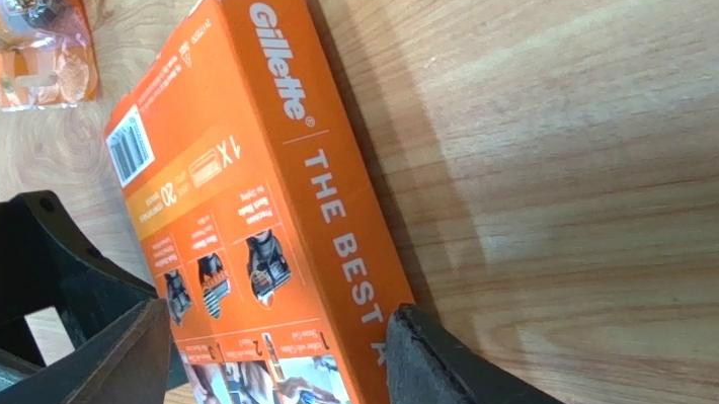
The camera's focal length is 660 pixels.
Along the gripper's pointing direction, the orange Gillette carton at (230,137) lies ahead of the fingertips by 0.037 m.
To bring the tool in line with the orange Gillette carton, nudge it left.
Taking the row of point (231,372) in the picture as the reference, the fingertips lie above it.
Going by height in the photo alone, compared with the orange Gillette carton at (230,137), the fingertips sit lower.
